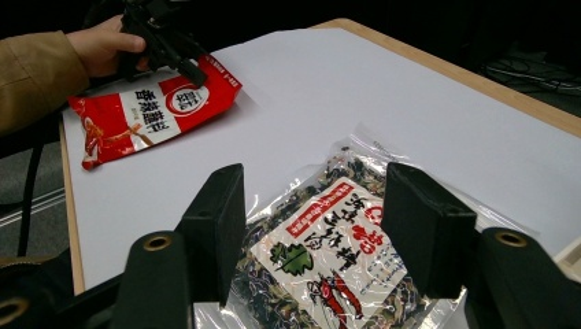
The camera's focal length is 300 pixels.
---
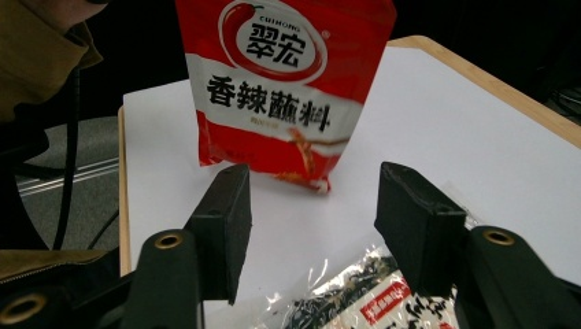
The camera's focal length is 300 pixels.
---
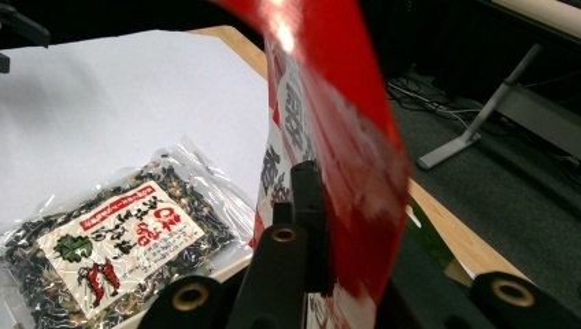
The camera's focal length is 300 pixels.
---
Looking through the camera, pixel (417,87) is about 199.8 cm away.
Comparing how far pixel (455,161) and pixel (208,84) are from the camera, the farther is pixel (455,161).
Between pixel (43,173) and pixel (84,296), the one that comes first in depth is pixel (84,296).
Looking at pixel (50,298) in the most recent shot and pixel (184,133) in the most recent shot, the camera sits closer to pixel (50,298) in the most recent shot.
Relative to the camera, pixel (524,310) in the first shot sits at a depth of 4.8 cm.
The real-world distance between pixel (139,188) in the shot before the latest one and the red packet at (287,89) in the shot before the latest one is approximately 20.7 cm.
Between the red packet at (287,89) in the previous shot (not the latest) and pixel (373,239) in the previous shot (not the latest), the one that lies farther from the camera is pixel (373,239) in the previous shot (not the latest).
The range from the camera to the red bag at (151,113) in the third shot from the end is 41.2 cm.
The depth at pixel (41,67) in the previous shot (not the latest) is 27.8 cm.
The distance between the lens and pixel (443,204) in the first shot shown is 7.3 cm.
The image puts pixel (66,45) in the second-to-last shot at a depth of 27.8 cm.
